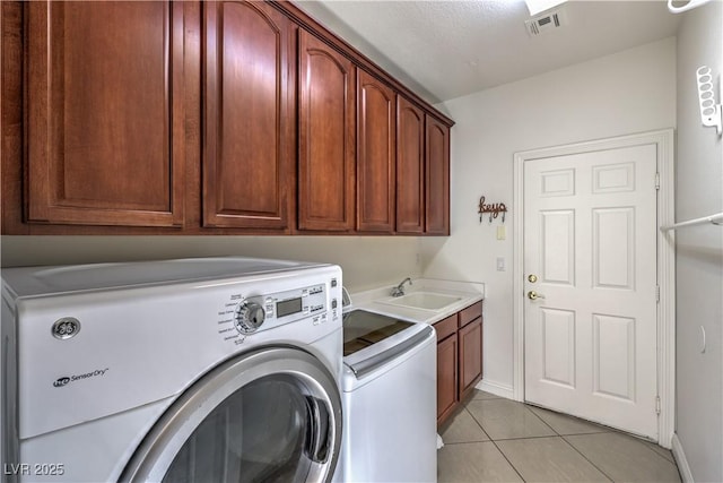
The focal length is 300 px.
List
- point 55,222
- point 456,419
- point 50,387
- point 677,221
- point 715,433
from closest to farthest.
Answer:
1. point 50,387
2. point 55,222
3. point 715,433
4. point 677,221
5. point 456,419

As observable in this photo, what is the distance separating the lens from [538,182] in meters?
2.33

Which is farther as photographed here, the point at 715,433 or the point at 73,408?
the point at 715,433

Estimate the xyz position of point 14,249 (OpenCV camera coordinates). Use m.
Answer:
(-1.13, 0.03, 0.96)

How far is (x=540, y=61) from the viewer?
2.15 metres

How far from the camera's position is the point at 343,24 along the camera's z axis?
1775 millimetres

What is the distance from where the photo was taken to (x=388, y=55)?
2078 mm

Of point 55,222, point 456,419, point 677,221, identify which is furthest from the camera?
point 456,419

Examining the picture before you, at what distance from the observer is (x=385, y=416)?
43.0 inches

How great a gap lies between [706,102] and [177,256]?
7.76 feet

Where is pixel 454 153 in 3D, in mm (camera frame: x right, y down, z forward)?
(869, -821, 2752)

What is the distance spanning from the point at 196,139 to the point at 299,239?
2.87 ft

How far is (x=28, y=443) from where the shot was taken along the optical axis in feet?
1.46

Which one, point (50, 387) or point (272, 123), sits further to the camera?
point (272, 123)

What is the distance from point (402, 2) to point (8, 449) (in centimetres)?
215

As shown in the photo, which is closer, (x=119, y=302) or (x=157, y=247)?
(x=119, y=302)

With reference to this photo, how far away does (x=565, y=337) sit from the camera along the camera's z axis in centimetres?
224

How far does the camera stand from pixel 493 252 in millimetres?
2535

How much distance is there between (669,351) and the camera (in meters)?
1.89

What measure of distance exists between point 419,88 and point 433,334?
83.8 inches

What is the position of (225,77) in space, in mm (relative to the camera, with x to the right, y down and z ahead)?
(-497, -598, 1078)

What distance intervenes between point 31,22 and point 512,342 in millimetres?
3019

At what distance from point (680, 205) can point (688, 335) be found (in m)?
0.75
